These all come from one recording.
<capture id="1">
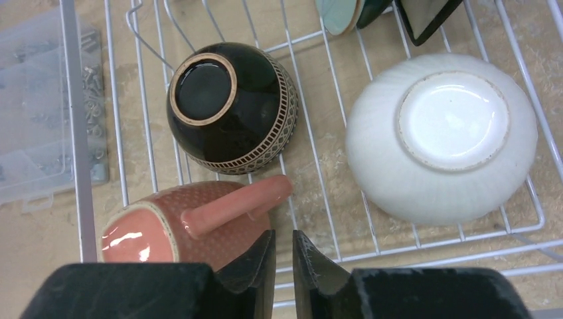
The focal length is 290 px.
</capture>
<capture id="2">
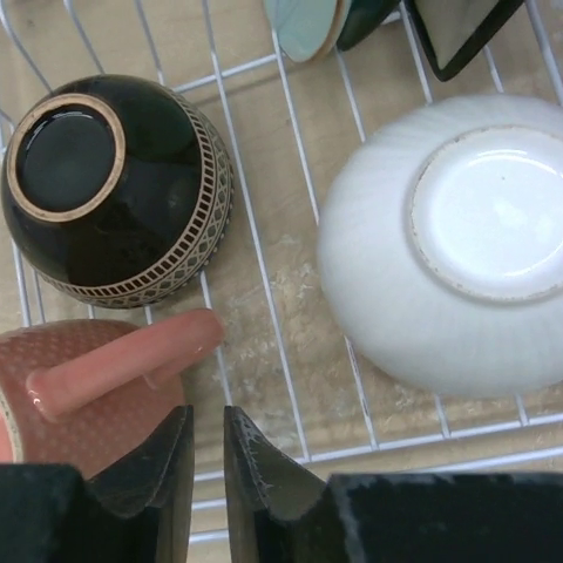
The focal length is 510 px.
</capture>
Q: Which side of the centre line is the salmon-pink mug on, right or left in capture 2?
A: left
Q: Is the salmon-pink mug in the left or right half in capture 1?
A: left
